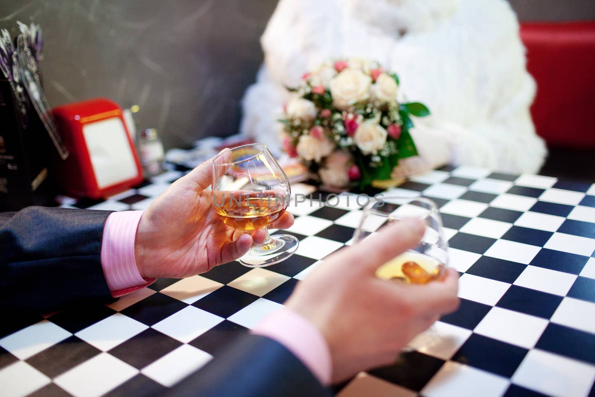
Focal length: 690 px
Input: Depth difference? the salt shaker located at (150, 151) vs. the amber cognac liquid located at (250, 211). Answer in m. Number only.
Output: 0.379
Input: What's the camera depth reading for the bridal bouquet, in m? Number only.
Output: 0.978
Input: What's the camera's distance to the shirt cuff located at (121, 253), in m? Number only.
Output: 0.684
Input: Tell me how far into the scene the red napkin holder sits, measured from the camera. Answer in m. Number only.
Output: 1.004
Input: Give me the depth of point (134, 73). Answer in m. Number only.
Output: 1.191
